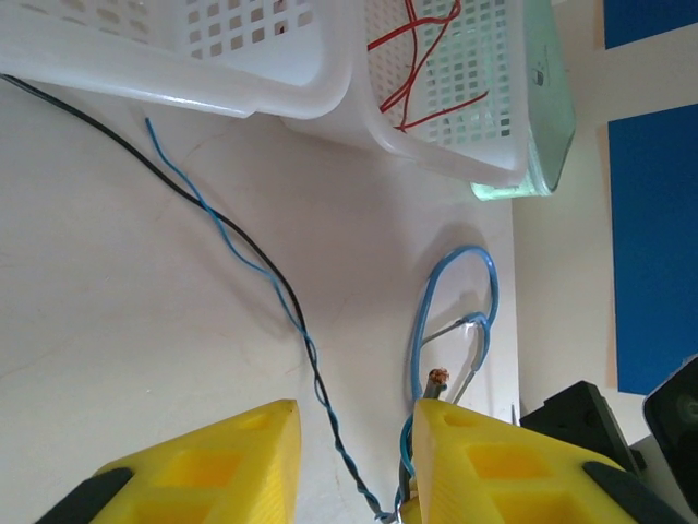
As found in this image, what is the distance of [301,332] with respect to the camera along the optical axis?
31.5 cm

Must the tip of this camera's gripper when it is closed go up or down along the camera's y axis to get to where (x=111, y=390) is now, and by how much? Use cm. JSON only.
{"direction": "down", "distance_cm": 3.0}

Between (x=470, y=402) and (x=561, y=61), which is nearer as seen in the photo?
(x=470, y=402)

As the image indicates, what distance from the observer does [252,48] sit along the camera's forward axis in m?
0.22

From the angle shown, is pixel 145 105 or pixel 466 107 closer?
pixel 145 105

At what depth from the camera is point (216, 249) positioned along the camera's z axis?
0.864 ft

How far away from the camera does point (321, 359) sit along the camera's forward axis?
0.33 m

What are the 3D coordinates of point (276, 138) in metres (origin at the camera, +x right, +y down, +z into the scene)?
(-0.052, -0.087, 0.302)

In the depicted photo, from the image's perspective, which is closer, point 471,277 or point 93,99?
point 93,99

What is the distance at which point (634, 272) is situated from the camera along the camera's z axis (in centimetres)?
63.6

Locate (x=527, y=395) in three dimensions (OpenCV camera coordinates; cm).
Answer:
(30.7, 23.2, 73.6)

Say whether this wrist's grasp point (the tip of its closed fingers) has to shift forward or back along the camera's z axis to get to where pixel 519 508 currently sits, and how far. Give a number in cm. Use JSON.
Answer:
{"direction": "back", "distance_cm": 3.4}

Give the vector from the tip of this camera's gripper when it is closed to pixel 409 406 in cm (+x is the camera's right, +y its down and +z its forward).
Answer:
(5.8, 10.9, 33.1)

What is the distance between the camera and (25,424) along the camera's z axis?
18.7cm

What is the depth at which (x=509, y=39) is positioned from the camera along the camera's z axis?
15.82 inches

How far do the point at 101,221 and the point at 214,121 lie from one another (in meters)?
0.09

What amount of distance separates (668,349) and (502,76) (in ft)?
1.58

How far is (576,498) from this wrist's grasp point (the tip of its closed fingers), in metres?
0.05

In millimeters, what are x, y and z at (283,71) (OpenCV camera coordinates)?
(-33, -93, 208)

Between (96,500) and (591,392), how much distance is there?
191 millimetres

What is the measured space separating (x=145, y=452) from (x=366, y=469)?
0.34 metres

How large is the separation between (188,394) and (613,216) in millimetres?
656

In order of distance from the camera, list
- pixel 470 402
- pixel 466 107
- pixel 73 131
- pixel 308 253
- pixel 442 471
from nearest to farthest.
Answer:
pixel 442 471, pixel 73 131, pixel 308 253, pixel 466 107, pixel 470 402

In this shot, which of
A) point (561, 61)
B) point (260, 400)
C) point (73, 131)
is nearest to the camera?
point (73, 131)

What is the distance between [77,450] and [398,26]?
427mm

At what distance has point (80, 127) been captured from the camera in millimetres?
207

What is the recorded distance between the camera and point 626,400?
2.114 ft
